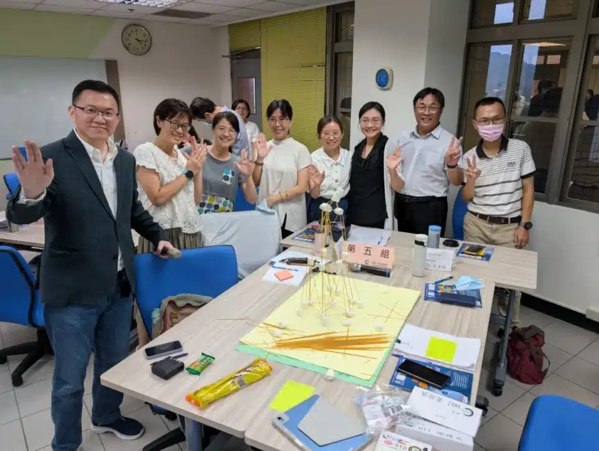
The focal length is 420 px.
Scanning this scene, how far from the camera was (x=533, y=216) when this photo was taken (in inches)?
139

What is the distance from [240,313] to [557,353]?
8.10ft

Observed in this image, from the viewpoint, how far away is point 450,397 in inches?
51.5

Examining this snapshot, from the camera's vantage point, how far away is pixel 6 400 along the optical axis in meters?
2.47

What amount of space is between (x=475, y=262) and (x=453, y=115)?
214 centimetres

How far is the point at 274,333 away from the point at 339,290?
0.47 meters

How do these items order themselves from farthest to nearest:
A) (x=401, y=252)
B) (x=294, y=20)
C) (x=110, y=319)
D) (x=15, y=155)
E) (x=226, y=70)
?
(x=226, y=70), (x=294, y=20), (x=401, y=252), (x=110, y=319), (x=15, y=155)

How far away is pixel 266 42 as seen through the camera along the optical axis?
19.9 feet

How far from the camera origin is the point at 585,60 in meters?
3.20

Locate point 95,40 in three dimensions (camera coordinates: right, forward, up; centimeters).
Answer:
(-281, 585, 256)

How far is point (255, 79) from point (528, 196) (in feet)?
15.8

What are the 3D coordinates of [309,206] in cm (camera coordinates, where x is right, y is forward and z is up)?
(7, 313, 14)

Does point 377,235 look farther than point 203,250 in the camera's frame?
Yes

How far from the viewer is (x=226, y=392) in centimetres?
131

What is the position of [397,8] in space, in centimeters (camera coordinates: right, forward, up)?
(90, 388, 199)

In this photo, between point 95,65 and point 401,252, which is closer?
point 401,252

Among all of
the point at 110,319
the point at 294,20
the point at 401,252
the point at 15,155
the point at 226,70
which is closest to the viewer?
the point at 15,155

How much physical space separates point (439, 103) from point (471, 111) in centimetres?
148

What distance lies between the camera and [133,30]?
6.16 m

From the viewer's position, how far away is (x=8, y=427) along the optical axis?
7.41 feet

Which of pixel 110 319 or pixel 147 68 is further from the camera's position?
pixel 147 68

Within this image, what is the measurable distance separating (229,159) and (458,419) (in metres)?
2.06

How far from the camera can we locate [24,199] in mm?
1448
